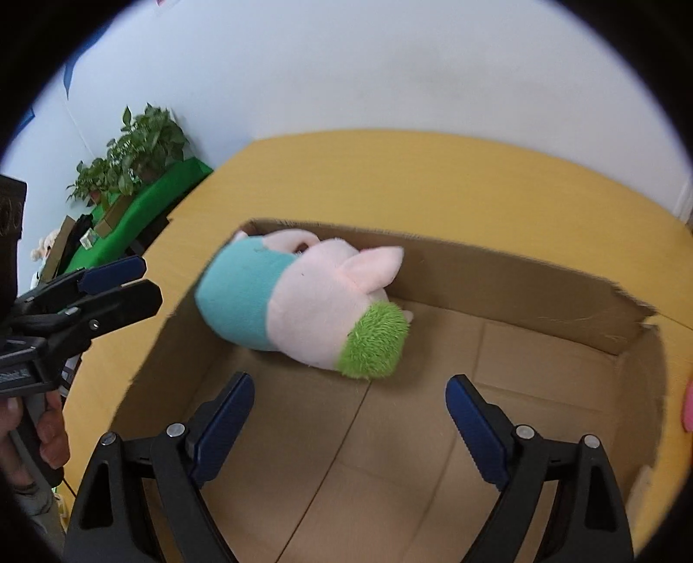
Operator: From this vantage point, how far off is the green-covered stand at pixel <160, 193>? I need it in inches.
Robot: 30.8in
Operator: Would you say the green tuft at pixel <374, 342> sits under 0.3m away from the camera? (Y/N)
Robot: Y
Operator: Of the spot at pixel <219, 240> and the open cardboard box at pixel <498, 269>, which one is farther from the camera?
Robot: The spot at pixel <219, 240>
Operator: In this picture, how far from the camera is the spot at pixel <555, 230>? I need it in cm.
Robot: 29.1cm
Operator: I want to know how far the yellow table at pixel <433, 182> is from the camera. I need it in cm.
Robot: 39.1cm
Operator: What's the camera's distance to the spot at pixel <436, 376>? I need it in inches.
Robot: 8.5in
